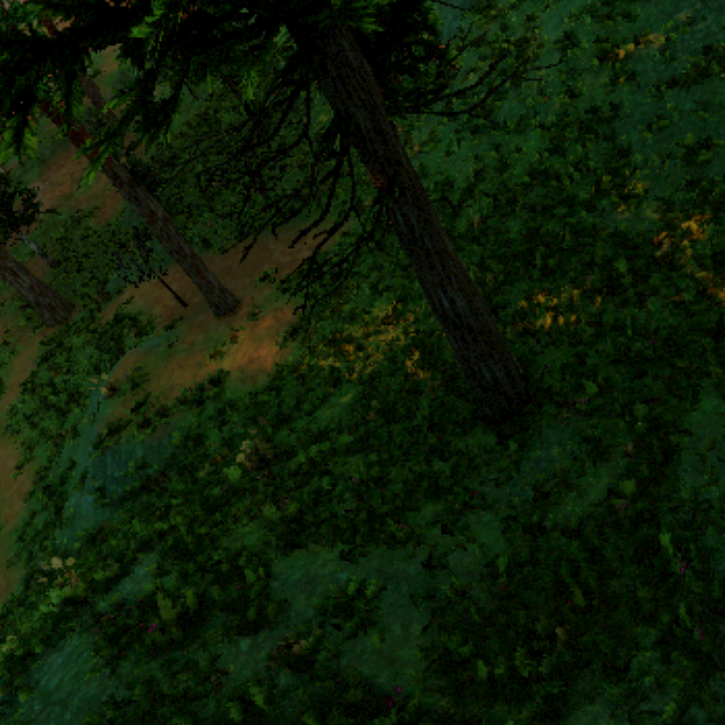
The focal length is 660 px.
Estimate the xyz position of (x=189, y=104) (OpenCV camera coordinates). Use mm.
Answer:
(-9491, -14525, 37020)

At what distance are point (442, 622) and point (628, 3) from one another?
14.5 m

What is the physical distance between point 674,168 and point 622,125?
2238mm

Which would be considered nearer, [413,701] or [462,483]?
[413,701]

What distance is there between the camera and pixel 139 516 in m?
17.0

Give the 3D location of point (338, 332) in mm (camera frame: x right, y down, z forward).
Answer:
(-512, -882, 17538)

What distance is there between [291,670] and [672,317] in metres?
7.83

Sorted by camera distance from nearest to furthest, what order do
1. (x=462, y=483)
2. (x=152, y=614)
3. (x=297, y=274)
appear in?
(x=152, y=614)
(x=462, y=483)
(x=297, y=274)

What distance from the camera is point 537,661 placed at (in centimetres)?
800

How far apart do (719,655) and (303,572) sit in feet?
17.6

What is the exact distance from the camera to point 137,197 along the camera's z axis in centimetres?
1942

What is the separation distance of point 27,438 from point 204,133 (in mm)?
14703

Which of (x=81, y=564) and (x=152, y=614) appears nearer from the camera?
(x=152, y=614)

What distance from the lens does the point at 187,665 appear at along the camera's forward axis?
9.08 meters

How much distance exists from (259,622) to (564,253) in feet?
29.4

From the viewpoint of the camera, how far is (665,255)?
11.8 metres

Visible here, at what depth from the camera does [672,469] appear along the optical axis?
909 centimetres

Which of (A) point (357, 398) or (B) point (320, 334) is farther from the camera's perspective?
(B) point (320, 334)

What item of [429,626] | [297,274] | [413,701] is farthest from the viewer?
[297,274]

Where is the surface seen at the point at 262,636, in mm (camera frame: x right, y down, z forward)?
(-1104, 3206, 9051)

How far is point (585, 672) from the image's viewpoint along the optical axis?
7627 millimetres

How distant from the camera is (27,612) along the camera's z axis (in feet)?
65.8

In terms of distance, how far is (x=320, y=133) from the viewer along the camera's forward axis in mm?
26122
